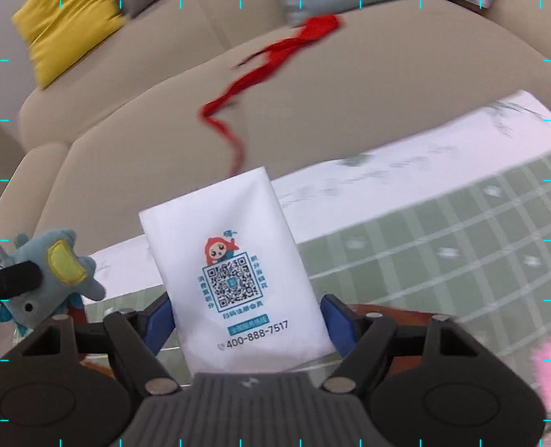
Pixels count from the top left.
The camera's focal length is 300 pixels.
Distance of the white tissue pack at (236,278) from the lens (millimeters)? About 123 mm.
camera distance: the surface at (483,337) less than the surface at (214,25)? Yep.
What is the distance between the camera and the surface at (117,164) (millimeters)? About 671 mm.
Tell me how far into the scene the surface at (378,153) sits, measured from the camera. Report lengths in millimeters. About 405 mm.
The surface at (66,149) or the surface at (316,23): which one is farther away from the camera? The surface at (66,149).
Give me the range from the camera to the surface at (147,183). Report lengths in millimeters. About 568 mm.
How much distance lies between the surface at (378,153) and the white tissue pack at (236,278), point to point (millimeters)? About 346 mm.
